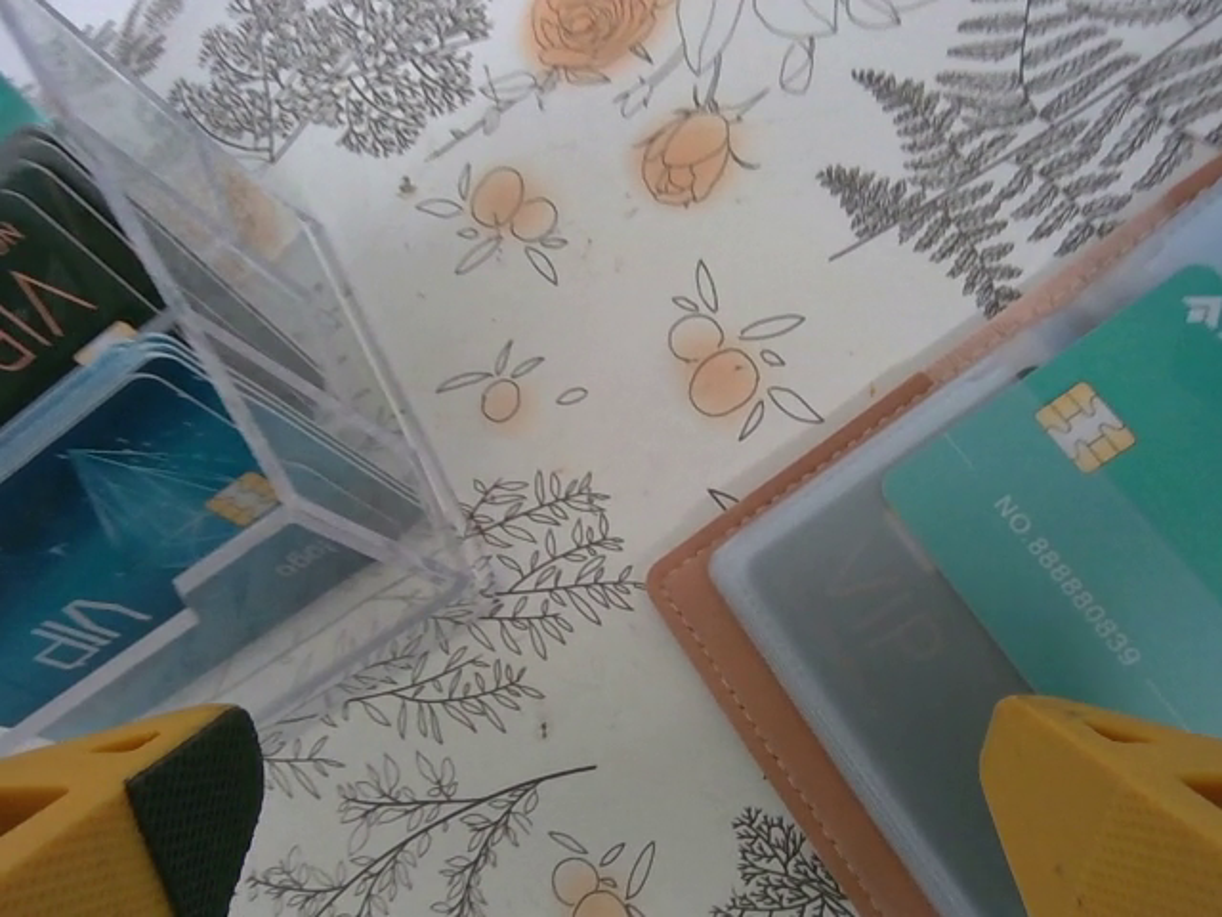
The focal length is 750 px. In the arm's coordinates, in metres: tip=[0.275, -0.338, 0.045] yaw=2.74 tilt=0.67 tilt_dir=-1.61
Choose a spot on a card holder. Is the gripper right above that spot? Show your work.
Card holder: pixel (821, 707)
Going straight down, the gripper lands at: (679, 697)
Error right in the picture ~ 0.024 m
Error up in the picture ~ 0.000 m
Picture right, in the arm's axes = (cos(yaw), sin(yaw)) = (cos(2.74), sin(2.74)) = (-0.920, 0.391)
Picture up, in the arm's axes = (-sin(yaw), cos(yaw)) = (-0.391, -0.920)
Move = error right * picture right + error up * picture up = 0.024 * (-0.920, 0.391) + 0.000 * (-0.391, -0.920) = (-0.022, 0.009) m
New position = tip + move = (0.275, -0.338) + (-0.022, 0.009) = (0.253, -0.329) m
Distance to move = sqrt((-0.022)**2 + 0.009**2) = 0.024 m
Lined up (within 0.02 m)? 0.024 >= 0.02, so no
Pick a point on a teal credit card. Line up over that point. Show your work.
Teal credit card: pixel (1062, 505)
Going straight down, the gripper lands at: (679, 697)
Error right in the picture ~ 0.059 m
Error up in the picture ~ 0.029 m
Picture right, in the arm's axes = (cos(yaw), sin(yaw)) = (cos(2.74), sin(2.74)) = (-0.920, 0.391)
Picture up, in the arm's axes = (-sin(yaw), cos(yaw)) = (-0.391, -0.920)
Move = error right * picture right + error up * picture up = 0.059 * (-0.920, 0.391) + 0.029 * (-0.391, -0.920) = (-0.066, -0.004) m
New position = tip + move = (0.275, -0.338) + (-0.066, -0.004) = (0.209, -0.342) m
Distance to move = sqrt((-0.066)**2 + (-0.004)**2) = 0.066 m
Lined up before moving (within 0.02 m)? 0.066 >= 0.02, so no
